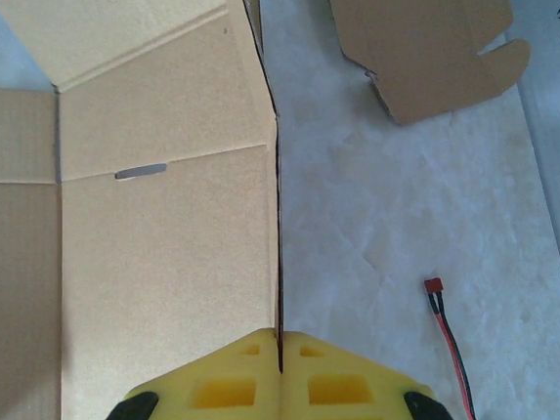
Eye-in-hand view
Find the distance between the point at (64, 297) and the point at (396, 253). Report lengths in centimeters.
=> Approximately 25.0 centimeters.
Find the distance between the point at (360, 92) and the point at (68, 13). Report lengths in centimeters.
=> Approximately 22.4 centimeters.
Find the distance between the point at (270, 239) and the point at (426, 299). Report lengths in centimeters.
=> Approximately 25.9 centimeters.
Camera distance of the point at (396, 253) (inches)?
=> Looks like 13.0 inches.
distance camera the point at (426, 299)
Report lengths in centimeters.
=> Close to 34.3 centimeters.
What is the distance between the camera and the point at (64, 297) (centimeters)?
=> I'd estimate 21.3 centimeters.
